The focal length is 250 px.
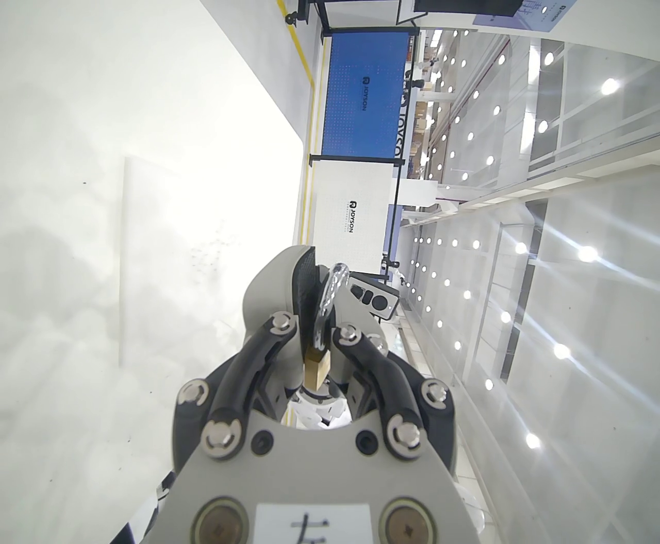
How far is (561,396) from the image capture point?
334.5 cm

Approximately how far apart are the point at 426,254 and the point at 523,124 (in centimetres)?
352.9

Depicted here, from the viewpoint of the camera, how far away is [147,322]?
0.256 metres

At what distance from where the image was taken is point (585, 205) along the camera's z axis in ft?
10.933

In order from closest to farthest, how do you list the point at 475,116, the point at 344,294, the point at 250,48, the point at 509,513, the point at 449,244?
the point at 344,294, the point at 250,48, the point at 509,513, the point at 475,116, the point at 449,244

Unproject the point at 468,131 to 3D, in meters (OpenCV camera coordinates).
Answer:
(3.262, -3.108, 5.263)

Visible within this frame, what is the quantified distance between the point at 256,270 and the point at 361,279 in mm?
282

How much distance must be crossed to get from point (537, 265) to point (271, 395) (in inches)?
213.11

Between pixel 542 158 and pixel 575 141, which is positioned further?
pixel 542 158

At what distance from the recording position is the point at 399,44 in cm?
270.2

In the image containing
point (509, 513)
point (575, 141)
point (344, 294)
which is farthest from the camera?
point (509, 513)

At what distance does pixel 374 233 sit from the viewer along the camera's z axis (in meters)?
3.103

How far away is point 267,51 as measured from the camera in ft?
5.563

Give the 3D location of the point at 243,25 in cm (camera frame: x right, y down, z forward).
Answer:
(-46.1, -146.6, 136.6)

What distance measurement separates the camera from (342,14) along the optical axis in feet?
8.503

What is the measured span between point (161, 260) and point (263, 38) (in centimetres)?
211.2

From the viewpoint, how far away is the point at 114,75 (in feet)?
0.582

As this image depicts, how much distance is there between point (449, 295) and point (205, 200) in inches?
262.48

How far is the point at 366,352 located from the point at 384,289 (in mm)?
209

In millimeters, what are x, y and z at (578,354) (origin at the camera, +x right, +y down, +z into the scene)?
(3678, 1169, 3243)

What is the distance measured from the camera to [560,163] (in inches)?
132.42

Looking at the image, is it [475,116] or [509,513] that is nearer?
[509,513]
